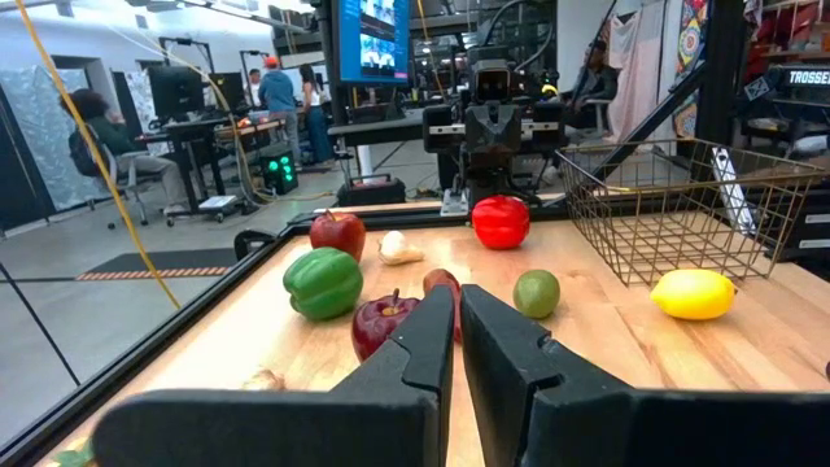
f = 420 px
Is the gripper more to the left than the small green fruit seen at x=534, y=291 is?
Yes.

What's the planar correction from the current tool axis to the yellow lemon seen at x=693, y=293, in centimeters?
The gripper should go 25.6 centimeters right and 13.4 centimeters down.

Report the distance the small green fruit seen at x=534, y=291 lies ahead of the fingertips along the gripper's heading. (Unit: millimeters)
That'd be 298 millimeters.

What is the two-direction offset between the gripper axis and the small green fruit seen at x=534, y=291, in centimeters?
Go 11.1 centimeters right and 14.7 centimeters down.

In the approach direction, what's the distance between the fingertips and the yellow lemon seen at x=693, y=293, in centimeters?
Around 26.6 centimeters forward.

